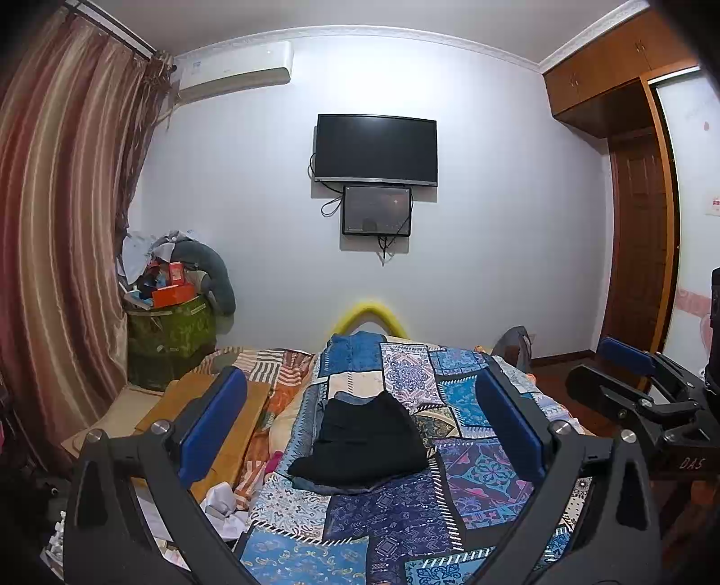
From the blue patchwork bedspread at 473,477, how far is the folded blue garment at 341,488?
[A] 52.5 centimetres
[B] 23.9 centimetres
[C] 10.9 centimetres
[B]
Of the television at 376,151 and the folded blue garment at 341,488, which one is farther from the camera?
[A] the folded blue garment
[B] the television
[B]
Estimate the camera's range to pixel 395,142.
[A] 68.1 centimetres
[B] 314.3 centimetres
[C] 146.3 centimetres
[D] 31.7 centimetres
[C]
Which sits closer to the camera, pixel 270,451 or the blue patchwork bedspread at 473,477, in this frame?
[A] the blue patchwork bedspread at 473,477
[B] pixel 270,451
[A]
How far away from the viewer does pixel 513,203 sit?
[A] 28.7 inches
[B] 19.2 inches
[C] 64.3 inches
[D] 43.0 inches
[C]
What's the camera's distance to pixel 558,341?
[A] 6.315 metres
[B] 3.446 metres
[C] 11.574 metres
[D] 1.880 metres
[D]
